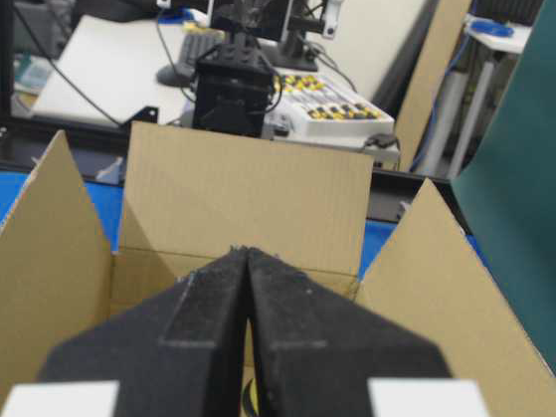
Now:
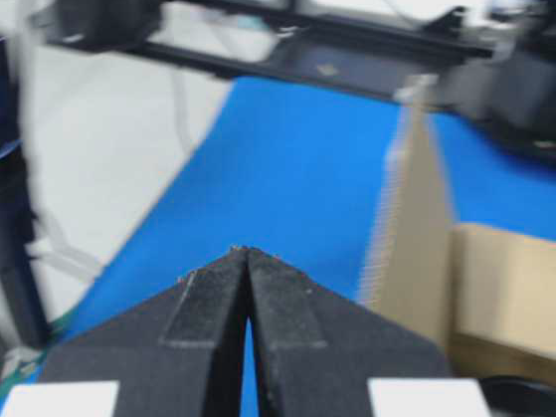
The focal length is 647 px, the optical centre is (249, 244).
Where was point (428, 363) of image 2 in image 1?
on the gripper
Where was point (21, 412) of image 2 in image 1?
on the gripper
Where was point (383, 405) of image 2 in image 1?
on the gripper
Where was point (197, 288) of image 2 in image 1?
on the gripper
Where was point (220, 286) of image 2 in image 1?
on the gripper
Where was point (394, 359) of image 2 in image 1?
on the gripper
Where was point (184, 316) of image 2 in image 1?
on the gripper
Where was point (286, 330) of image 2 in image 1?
on the gripper
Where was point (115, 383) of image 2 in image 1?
on the gripper
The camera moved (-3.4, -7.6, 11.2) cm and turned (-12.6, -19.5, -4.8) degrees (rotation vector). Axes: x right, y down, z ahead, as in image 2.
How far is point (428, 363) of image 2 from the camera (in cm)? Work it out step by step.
Same point in image 1: it moves with the camera, so can't triangulate
Estimated depth ≈ 8.9 cm
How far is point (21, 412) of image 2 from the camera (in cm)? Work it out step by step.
Same point in image 1: it moves with the camera, so can't triangulate
Estimated depth ≈ 8.0 cm
